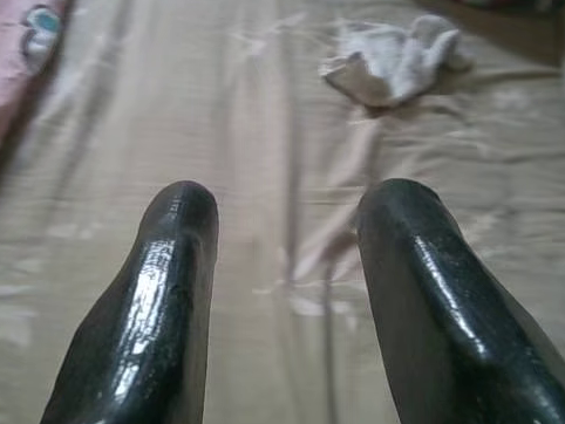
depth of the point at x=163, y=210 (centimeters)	8.4
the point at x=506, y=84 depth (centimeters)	60.7
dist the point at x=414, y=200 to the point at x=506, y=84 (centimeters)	60.0
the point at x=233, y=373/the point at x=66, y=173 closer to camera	point at x=233, y=373
